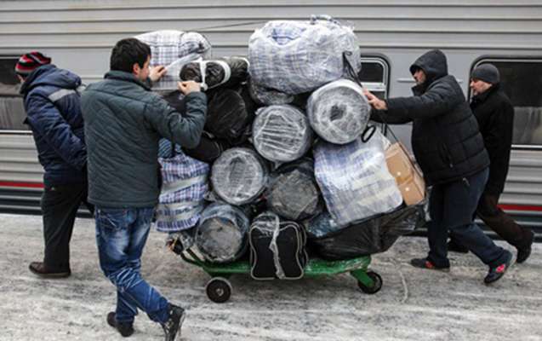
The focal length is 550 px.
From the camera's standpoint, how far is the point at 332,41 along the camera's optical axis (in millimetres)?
3547

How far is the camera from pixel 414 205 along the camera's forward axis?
3740mm

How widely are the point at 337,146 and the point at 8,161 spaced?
3.79 m

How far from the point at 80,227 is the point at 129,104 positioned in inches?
119

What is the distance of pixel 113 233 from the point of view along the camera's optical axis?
10.5ft

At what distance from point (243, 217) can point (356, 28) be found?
2186 mm

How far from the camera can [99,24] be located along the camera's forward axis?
17.7ft

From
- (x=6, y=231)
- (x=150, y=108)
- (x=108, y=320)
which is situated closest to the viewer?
(x=150, y=108)

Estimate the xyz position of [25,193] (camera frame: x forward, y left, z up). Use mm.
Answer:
(5801, 2577, -237)

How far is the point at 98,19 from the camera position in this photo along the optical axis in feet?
17.7

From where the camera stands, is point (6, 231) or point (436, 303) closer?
point (436, 303)

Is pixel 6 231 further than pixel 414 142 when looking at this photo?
Yes

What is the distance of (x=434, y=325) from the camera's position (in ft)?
12.0

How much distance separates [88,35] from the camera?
542 cm

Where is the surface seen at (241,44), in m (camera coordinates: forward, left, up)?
(5.11, 0.28, 1.16)

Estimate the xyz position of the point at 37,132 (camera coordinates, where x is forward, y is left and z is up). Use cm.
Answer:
(399, 169, 27)

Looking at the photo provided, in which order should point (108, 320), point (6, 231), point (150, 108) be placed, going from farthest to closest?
point (6, 231), point (108, 320), point (150, 108)

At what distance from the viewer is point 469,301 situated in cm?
402

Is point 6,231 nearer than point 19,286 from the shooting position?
No

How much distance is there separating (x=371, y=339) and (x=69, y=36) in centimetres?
407

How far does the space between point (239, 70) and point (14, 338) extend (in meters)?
2.25

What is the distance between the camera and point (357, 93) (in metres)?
3.47

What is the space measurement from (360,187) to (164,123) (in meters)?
1.33
